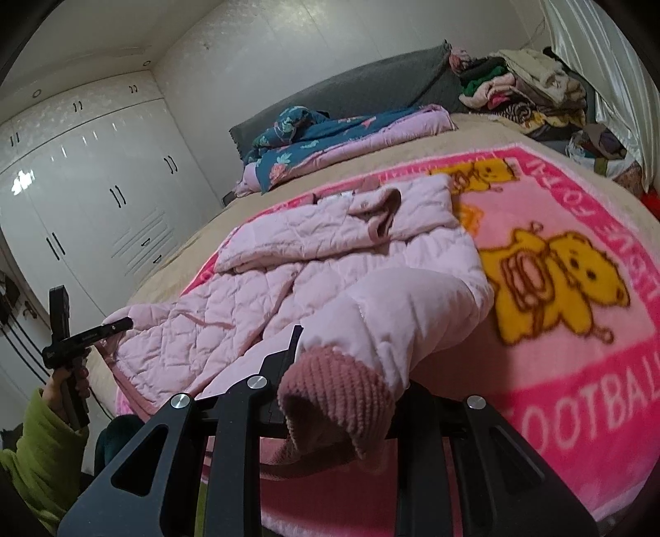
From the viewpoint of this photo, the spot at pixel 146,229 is 6.4 feet away.
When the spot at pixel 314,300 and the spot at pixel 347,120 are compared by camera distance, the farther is the spot at pixel 347,120.
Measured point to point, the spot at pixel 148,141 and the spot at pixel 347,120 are 7.2 feet apart.
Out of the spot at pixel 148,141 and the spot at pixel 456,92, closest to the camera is the spot at pixel 456,92.
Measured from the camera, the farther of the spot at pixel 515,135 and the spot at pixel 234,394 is the spot at pixel 515,135.
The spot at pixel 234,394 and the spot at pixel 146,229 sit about 8.5 feet from each other.
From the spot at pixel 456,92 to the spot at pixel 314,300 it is 6.7 feet.
